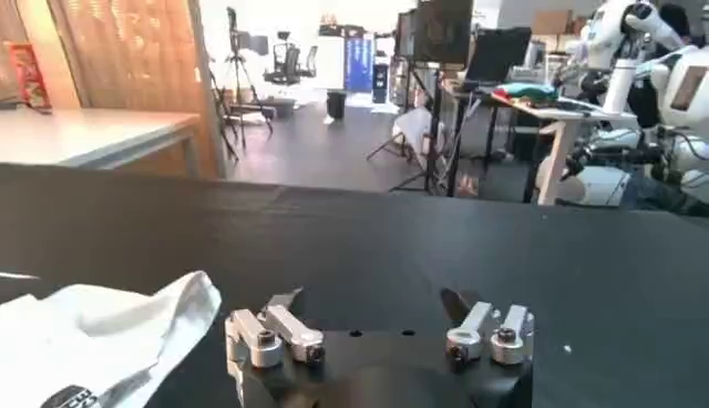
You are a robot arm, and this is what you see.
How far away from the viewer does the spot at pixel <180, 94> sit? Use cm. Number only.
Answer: 142.4
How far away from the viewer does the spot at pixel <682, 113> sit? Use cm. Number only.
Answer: 141.4
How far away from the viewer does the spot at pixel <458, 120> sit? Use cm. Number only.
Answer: 212.1
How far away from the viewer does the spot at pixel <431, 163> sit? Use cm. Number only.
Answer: 235.9
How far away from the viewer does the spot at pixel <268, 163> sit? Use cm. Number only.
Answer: 338.1
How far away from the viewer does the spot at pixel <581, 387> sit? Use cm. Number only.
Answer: 28.1
